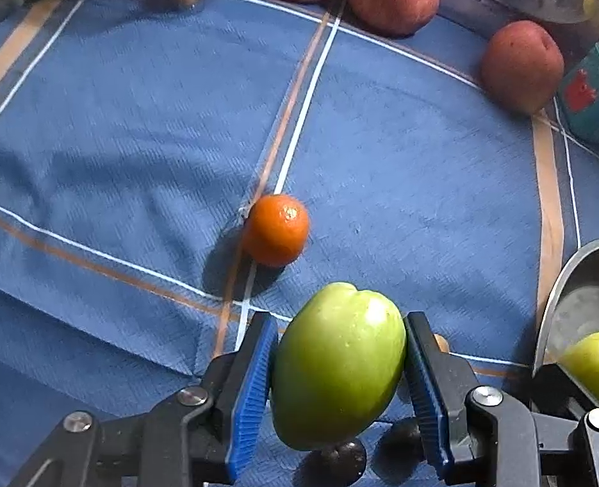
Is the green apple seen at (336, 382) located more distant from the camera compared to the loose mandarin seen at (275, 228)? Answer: no
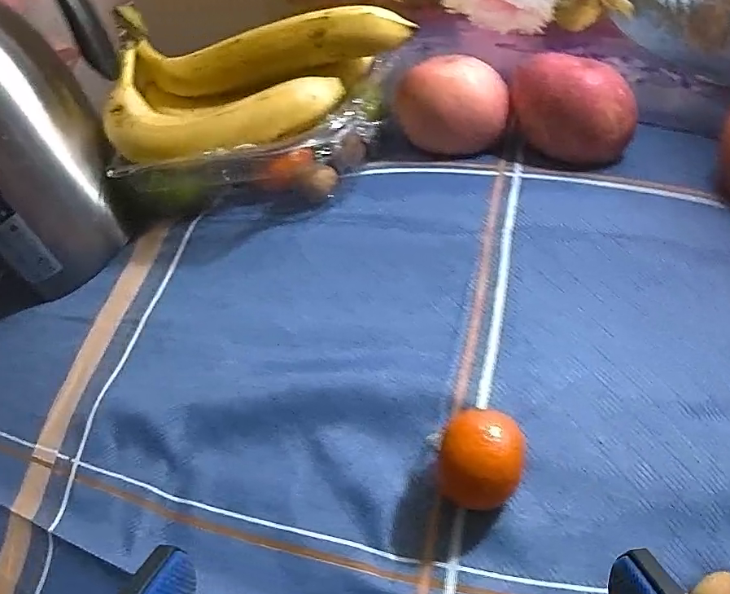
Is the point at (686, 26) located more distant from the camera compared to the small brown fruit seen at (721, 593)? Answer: yes
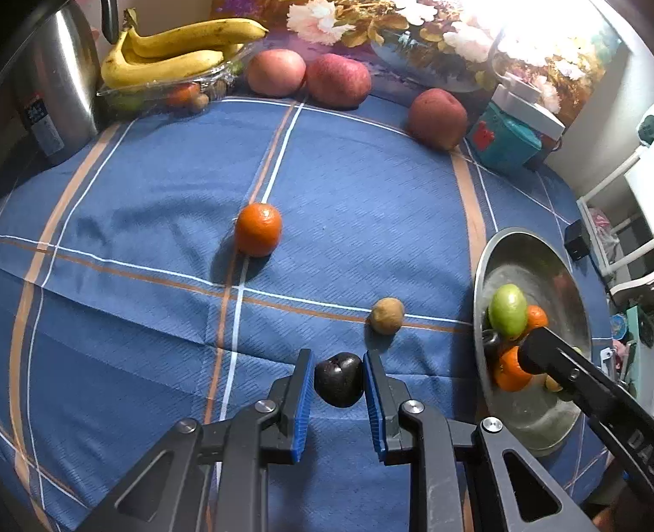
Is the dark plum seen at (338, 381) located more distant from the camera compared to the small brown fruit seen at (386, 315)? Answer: no
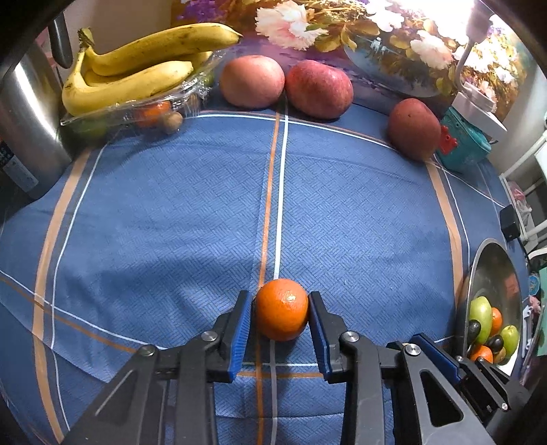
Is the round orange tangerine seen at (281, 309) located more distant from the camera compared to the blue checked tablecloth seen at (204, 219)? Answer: no
